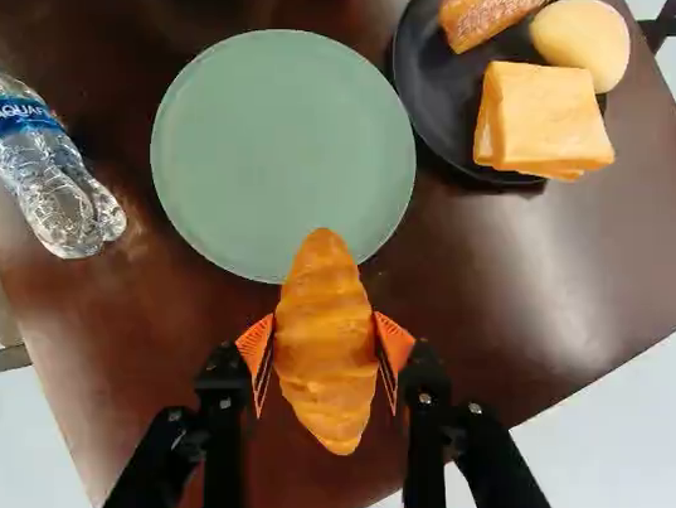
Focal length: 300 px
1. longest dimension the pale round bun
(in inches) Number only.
4.1
